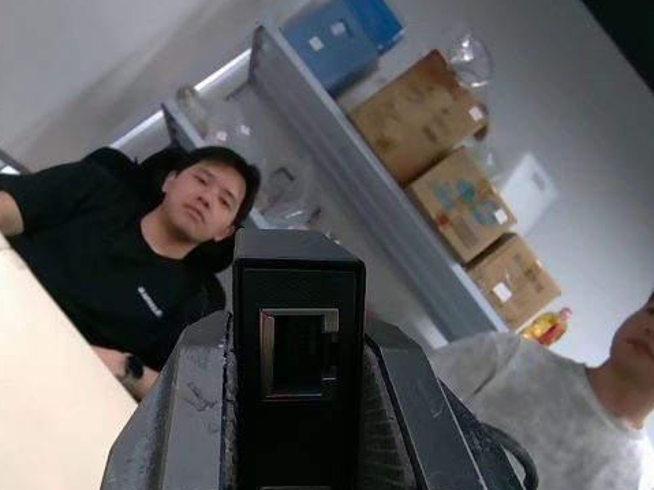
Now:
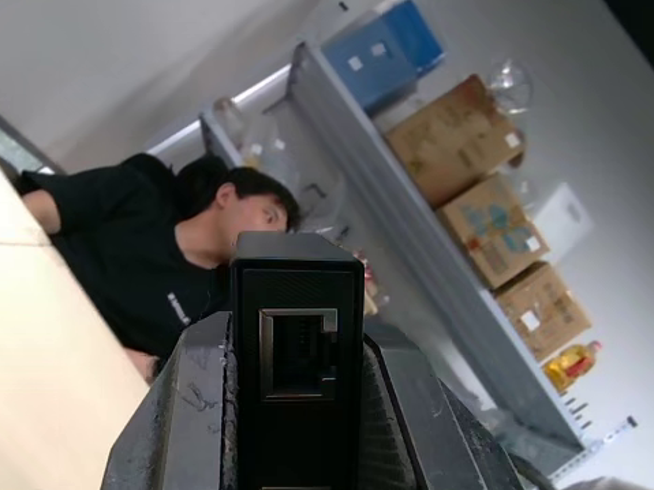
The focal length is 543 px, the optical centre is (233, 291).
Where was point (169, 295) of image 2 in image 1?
[139, 289]
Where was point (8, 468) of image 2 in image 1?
out of view
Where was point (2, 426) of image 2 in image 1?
out of view
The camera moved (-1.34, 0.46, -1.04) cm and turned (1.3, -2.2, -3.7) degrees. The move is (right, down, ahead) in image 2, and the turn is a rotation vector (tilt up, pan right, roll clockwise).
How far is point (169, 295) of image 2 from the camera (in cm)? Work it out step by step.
Same point in image 1: (139, 289)
Lens distortion: small
Without the rotation = (139, 289) rotated by (-1.3, 2.2, 3.7) degrees = (160, 296)
Shift in x = 160 - 169 = -9 px, too small to triangulate
Estimated depth ≈ 107.3 cm
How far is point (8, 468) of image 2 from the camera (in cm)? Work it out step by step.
Same point in image 1: out of view, so can't triangulate
Estimated depth ≈ 32.4 cm
